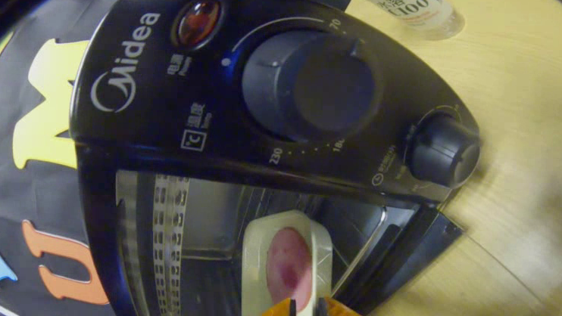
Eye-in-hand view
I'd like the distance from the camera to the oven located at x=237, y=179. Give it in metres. 0.07 m
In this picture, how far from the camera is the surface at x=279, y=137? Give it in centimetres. 7 cm
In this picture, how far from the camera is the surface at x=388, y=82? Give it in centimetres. 7 cm
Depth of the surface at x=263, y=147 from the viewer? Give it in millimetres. 71 mm
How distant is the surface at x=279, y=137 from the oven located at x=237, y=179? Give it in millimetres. 19 mm
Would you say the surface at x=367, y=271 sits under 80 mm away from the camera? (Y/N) N
